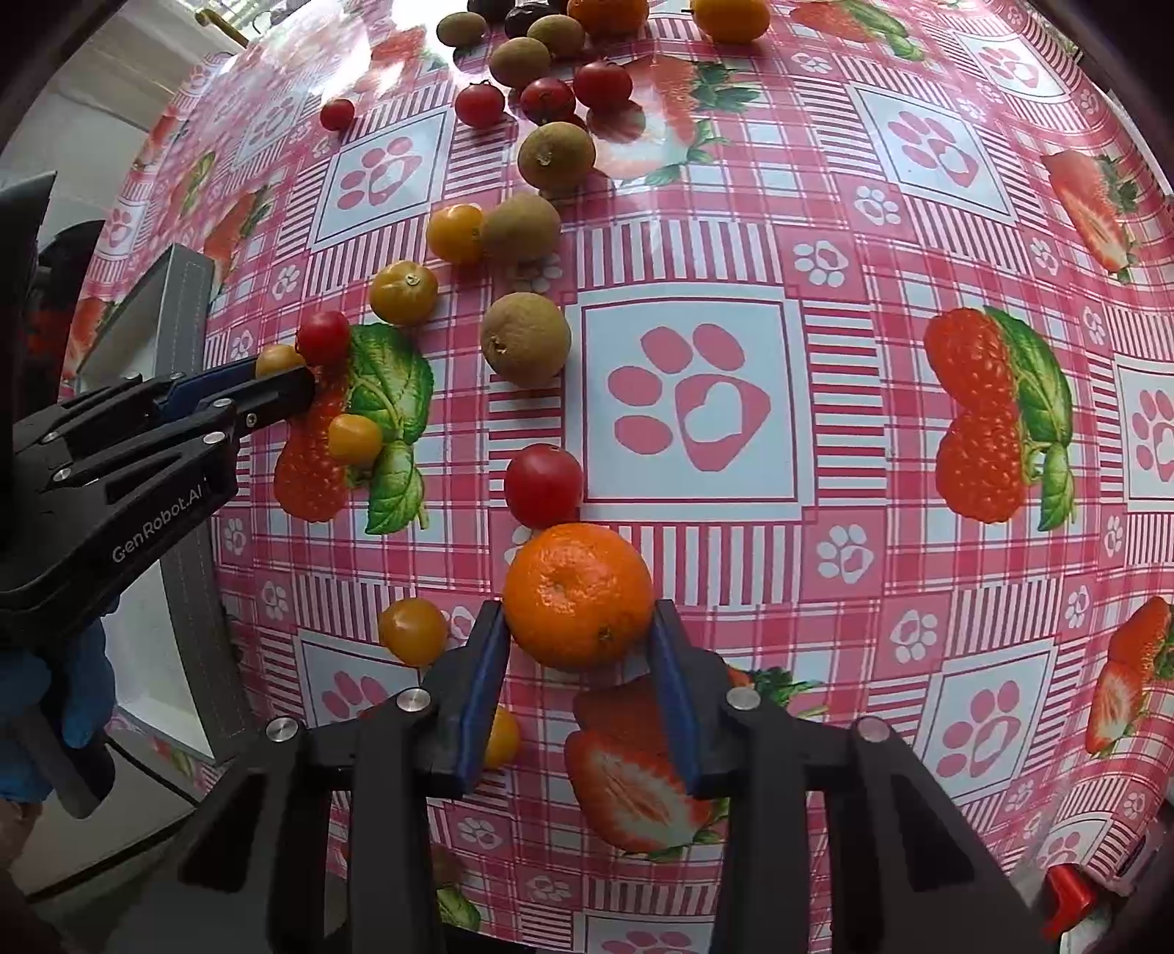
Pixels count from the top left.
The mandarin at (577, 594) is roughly 3.6cm across.
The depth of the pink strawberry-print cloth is 11.8cm.
